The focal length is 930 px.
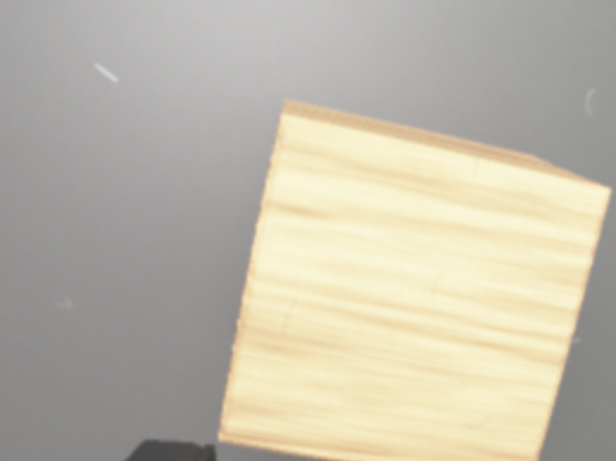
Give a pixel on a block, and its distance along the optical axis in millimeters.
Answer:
[407, 300], 107 millimeters

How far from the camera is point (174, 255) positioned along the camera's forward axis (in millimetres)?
146

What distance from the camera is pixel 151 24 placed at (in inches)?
5.48

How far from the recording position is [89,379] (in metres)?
0.149

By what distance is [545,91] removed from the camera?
5.60 inches

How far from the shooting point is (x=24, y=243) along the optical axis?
145 mm
